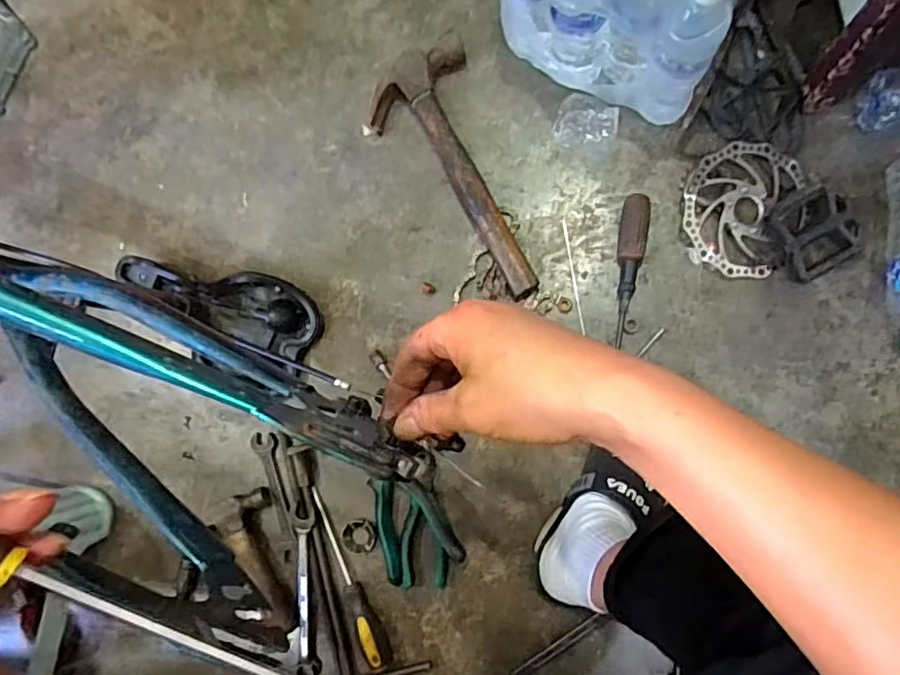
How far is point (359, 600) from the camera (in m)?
0.696
